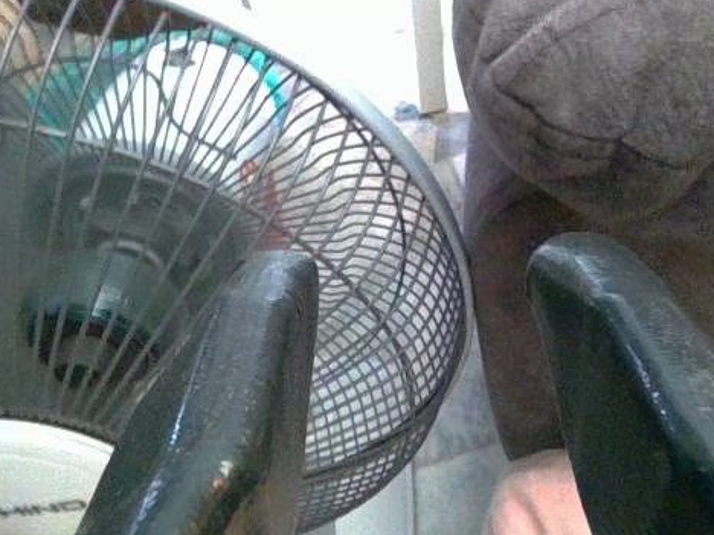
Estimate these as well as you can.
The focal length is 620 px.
how far apart the point at 281,52 and the pillow at 640,37
[cm]

9.9 centimetres

how far apart the point at 554,534 and the point at 568,397
[cm]

23.7 centimetres

how far apart the point at 310,63 and the point at 415,413
[cm]

17.8 centimetres

how far apart the point at 290,307 and the point at 473,250
[cm]

17.3 centimetres

depth check: the pillow at 640,37 vs the point at 310,63, which is farther

The point at 310,63

What's the camera's distance to the point at 290,307? [cm]

7.7 centimetres

Work out how far the point at 281,52 is from the camera's viewpoint. [cm]

17.8 centimetres

